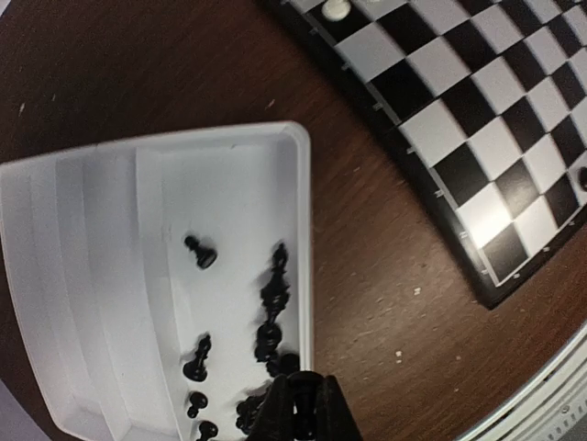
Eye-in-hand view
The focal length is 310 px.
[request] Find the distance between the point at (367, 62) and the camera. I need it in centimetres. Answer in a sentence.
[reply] Looking through the camera, the point at (367, 62) is about 16.8 cm away.
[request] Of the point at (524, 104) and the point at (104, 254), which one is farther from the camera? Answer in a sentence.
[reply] From the camera's viewpoint, the farther of the point at (104, 254) and the point at (524, 104) is the point at (104, 254).
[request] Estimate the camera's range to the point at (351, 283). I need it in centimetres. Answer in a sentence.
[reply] The camera sees the point at (351, 283) at a depth of 20.5 cm.
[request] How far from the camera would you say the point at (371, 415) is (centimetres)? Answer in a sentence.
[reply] The point at (371, 415) has a depth from the camera of 22.0 cm.
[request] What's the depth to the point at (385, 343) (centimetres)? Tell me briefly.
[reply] The camera depth at the point at (385, 343) is 20.9 cm.
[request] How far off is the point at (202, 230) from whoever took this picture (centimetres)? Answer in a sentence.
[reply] As far as I can tell, the point at (202, 230) is 20.4 cm from the camera.
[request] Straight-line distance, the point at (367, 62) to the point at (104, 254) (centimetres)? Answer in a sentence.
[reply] The point at (104, 254) lies at a distance from the point at (367, 62) of about 23.8 cm.
